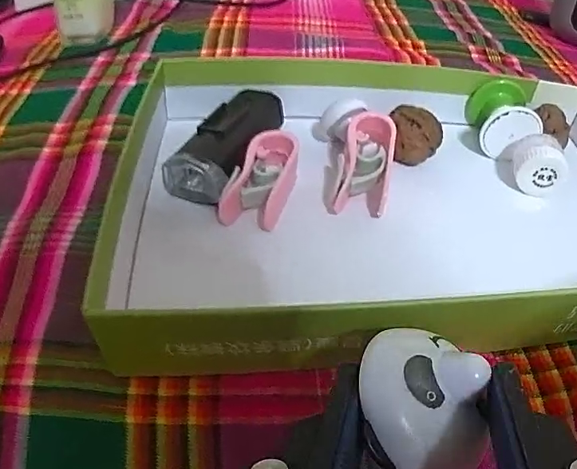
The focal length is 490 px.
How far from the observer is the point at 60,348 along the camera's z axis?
15.8 centimetres

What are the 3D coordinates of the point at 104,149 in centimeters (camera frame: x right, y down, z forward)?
(-9.4, -4.2, 23.3)

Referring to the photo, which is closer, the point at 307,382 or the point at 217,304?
the point at 307,382

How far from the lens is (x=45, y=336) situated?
161 millimetres

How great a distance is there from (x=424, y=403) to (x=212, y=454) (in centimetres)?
7.0

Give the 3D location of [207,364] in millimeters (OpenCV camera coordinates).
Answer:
(-26, 39, 147)

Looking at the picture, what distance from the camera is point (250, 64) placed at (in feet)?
0.751

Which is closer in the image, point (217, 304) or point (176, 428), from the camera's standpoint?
point (176, 428)

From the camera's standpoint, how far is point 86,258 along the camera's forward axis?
0.186 meters

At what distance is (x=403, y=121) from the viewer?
0.220 meters

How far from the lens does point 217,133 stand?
0.666 feet

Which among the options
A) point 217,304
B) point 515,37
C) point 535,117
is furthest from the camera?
point 515,37

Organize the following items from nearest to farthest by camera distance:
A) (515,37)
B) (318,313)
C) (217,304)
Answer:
(318,313) < (217,304) < (515,37)

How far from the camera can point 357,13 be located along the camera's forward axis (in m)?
0.372

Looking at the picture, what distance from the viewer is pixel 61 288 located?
0.176 m

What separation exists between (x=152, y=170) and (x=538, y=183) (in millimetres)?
182

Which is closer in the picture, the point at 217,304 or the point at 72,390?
the point at 72,390

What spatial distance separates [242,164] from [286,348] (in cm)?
8.9

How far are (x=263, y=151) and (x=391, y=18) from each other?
23.8 cm

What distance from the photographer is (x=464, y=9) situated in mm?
412

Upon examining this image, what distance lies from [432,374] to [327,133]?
0.476ft

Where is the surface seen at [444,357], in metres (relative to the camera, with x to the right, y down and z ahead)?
(0.036, 0.029, 0.108)

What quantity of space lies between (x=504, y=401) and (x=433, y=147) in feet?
0.496
